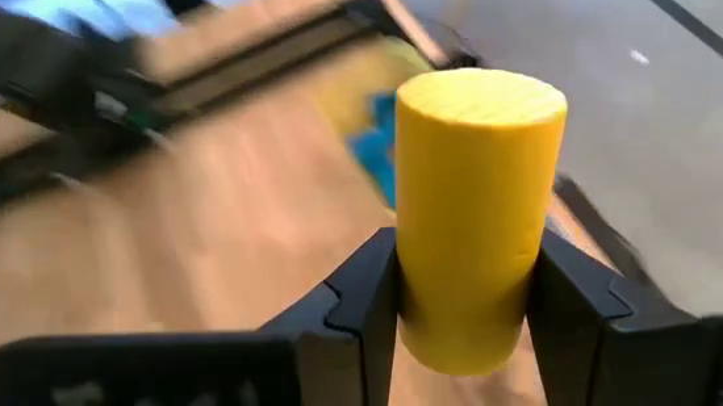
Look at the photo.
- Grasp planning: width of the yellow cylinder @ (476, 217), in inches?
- 1.1 in
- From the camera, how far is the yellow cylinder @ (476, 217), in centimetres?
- 7.0 cm
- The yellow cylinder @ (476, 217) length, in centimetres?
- 6.3 cm
